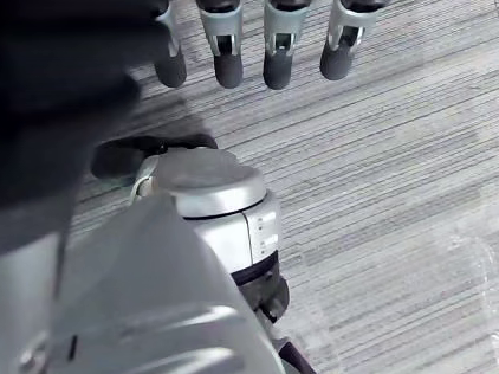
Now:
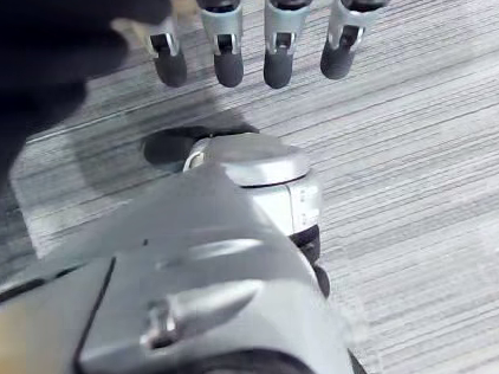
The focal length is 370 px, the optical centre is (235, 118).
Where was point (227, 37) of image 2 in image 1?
on the gripper
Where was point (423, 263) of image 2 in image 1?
[380, 265]
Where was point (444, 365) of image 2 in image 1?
[401, 363]
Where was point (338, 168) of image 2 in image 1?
[296, 175]
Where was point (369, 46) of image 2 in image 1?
hidden
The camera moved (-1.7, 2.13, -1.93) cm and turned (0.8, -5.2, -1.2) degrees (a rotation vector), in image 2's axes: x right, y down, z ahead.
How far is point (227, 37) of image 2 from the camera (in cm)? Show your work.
In image 1: it moves with the camera, so can't triangulate
Depth by eye ≈ 19.2 cm
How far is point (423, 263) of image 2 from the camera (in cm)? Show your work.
In image 1: (380, 265)
Lens distortion: small
With the camera's turn undone = (380, 265) rotated by (-0.8, 5.2, 1.2) degrees = (418, 281)
Parallax in y = 281 - 263 = 18 px
Pixels from centre = 281 - 118 = 163 px
Depth = (focal length * move down - pixels from centre * move ahead) / parallax = (370 * 2.13 - 163 * (-1.93)) / 18 = (788.1 - (-314.59)) / 18 = 1102.69 / 18 = 61.3 cm
